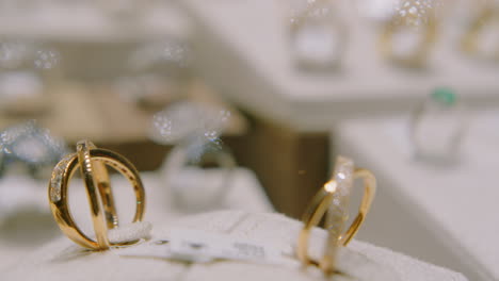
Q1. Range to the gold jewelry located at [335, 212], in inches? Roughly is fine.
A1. 6

